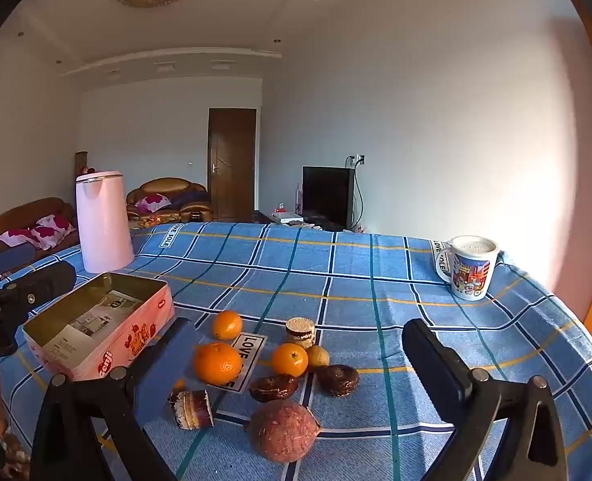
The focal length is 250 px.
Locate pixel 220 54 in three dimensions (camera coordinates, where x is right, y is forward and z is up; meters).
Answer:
(-1.149, 2.854, 2.827)

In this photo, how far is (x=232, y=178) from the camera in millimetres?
4351

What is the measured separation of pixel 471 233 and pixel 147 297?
1289 mm

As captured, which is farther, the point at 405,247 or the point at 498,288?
the point at 405,247

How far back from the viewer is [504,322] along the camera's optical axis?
0.267 metres

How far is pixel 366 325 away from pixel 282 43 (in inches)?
147.59

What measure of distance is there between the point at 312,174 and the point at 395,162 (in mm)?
840

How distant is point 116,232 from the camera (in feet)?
1.445

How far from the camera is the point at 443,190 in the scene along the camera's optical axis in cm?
113.6

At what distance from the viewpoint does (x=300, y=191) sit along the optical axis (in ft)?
8.492

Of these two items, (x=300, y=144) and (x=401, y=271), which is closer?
(x=401, y=271)

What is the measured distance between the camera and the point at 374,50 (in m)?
1.379

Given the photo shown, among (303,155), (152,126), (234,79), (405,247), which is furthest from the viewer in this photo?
(234,79)

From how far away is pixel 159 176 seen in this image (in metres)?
3.732

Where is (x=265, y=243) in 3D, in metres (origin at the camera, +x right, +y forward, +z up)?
(-0.063, 0.519, -0.005)

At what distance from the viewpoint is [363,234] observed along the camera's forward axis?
52.1cm

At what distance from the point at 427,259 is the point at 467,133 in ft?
3.082

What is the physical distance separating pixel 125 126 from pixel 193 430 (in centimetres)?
473.5

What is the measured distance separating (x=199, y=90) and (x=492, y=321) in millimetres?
4797

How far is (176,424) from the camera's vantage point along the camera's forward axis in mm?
150

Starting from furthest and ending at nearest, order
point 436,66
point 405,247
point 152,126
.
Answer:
1. point 152,126
2. point 436,66
3. point 405,247

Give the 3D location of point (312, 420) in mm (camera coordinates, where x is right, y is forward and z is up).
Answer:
(11, 140, -125)

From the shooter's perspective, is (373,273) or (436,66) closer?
(373,273)
